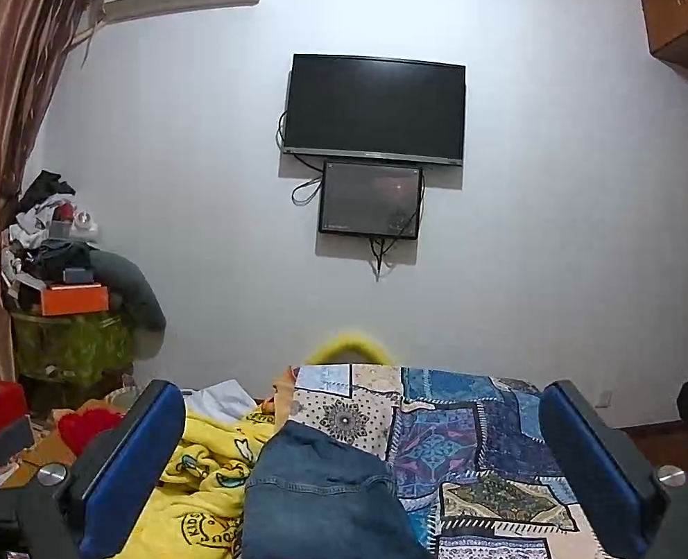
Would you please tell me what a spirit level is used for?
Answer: A spirit level is used to check whether a surface is perfectly horizontal or vertical.
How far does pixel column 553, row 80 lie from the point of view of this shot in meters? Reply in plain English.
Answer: Seen from the camera, pixel column 553, row 80 lies at a depth of 1.63 metres.
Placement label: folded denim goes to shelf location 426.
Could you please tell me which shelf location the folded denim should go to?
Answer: Shelf location 426.
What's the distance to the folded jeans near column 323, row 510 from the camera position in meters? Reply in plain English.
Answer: The distance from the camera to the folded jeans near column 323, row 510 is 0.51 metres.
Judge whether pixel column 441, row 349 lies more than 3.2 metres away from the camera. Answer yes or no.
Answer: no
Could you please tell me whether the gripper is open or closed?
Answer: The gripper is open, with its two jaws spread wide apart.
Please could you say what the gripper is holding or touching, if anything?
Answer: The gripper does not appear to be holding anything between its jaws.
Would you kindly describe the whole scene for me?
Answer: This is a room with a pale wall, where a dark screen is mounted above a smaller dark panel with cables hanging from it. In the foreground, a dark blue denim item and a yellow printed fabric lie on or beside a colourful patchwork-patterned cover. On the left there is a curtain and a cluttered pile of belongings.
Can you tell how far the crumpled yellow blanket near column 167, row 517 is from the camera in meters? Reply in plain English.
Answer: The crumpled yellow blanket near column 167, row 517 has a depth from the camera of 0.53 metres.
